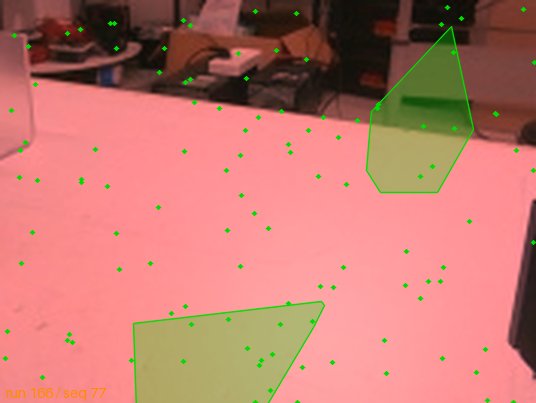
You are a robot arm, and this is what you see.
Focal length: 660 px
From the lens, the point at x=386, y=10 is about 272.8cm away.
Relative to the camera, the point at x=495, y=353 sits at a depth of 22.5cm.
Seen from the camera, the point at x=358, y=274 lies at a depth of 26.6cm.
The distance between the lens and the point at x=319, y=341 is 22.4cm.
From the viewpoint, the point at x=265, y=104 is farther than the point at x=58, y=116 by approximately 131.2cm.
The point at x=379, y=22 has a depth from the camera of 274.9cm.
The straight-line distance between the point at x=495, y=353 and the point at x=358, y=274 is 6.0cm.
